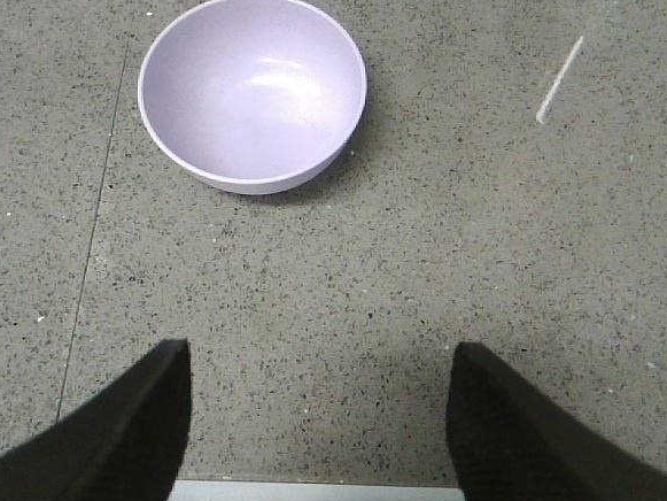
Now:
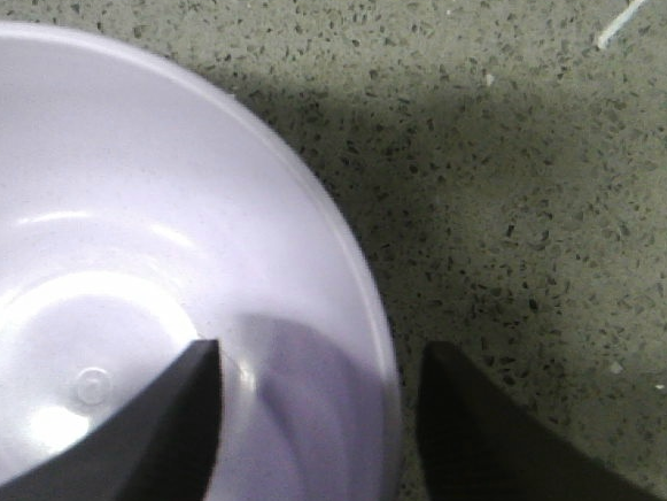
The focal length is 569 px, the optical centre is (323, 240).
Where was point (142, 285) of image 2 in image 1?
[279, 95]
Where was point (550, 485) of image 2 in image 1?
on the gripper
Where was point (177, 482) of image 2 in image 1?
on the gripper
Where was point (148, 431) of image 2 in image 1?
on the gripper
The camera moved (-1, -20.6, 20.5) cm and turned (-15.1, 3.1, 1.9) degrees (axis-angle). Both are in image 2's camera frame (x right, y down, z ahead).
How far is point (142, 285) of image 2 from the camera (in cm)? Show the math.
Match in image 1: (279, 95)
Lens distortion: small
Without the rotation = (279, 95) rotated by (15.1, -3.1, -1.9) degrees = (233, -80)
Parallax in y = -80 - 285 = -365 px
Pixels from centre = -80 - 240 = -320 px
Depth = (focal length · move down - pixels from centre · move ahead) / parallax = (569 · (-20.6) - (-320) · 20.5) / (-365) = (-11721.4 - (-6560)) / (-365) = -5161.4 / (-365) = 14.1 cm
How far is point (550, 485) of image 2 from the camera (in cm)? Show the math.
Match in image 1: it moves with the camera, so can't triangulate
Depth ≈ 6.9 cm
